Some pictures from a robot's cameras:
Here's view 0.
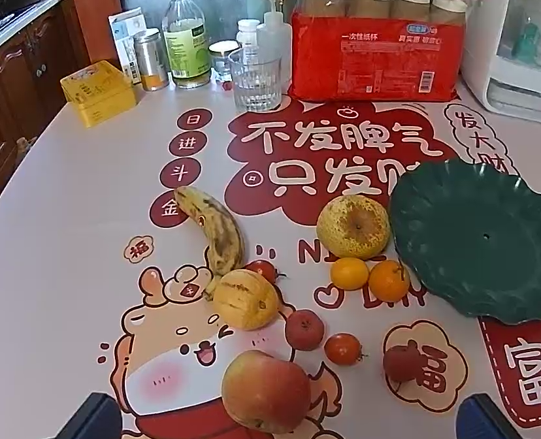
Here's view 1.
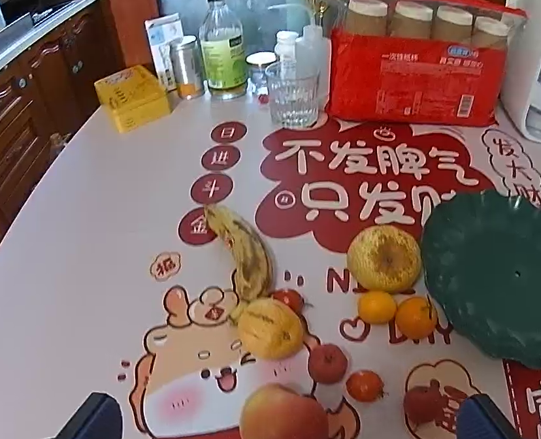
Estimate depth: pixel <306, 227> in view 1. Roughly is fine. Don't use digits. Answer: Four hundred fifty-nine millimetres.
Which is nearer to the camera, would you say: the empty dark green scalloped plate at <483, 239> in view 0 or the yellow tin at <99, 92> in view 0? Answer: The empty dark green scalloped plate.
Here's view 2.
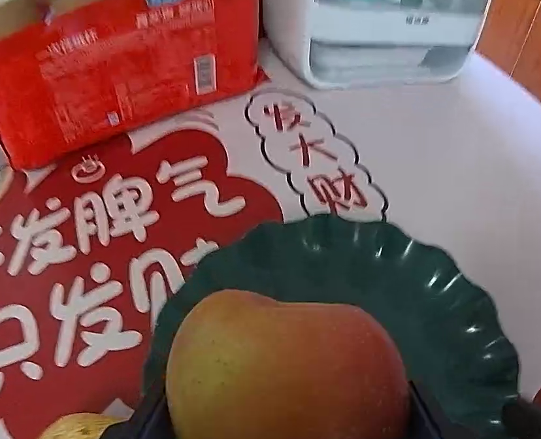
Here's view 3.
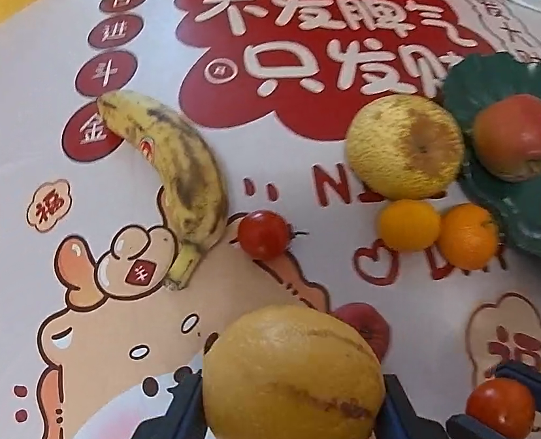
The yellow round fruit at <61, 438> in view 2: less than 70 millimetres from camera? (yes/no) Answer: No.
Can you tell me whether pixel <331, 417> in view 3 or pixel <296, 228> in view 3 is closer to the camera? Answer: Pixel <331, 417> in view 3.
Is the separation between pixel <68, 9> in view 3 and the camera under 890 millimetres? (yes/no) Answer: Yes.
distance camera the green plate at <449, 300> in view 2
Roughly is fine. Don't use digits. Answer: Two hundred fifty-four millimetres.
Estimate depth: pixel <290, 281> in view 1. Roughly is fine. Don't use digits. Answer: Four hundred six millimetres.
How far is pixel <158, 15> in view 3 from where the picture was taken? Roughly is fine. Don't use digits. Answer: Three hundred fifty millimetres.
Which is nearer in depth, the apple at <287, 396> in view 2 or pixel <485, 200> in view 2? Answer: The apple at <287, 396> in view 2.
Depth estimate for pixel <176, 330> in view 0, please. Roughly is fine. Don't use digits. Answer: Three hundred fifty-eight millimetres.
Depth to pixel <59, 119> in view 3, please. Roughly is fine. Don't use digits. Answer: Two hundred seventy-nine millimetres.
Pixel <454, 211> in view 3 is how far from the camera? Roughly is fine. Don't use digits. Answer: Two hundred nineteen millimetres.
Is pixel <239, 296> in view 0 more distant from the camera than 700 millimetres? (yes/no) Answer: No.
